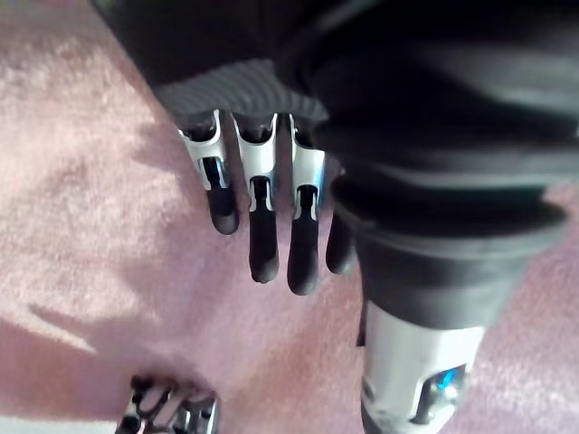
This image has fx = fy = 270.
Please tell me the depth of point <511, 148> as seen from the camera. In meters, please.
0.054 meters
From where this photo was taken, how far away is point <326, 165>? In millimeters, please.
155 millimeters
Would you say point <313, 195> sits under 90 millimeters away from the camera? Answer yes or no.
no
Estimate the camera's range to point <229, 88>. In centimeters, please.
8.3 centimeters
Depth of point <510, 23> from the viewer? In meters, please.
0.046 meters
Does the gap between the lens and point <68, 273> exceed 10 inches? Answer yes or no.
no
